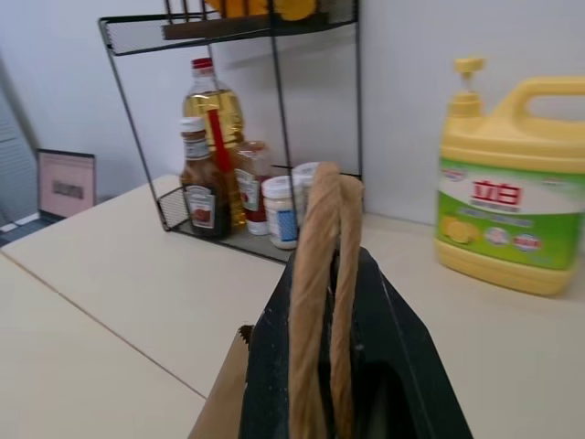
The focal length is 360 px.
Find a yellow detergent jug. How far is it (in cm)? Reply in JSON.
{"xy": [510, 209], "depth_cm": 36.3}
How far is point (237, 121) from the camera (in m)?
0.56
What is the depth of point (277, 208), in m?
0.50
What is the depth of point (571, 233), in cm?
34.5
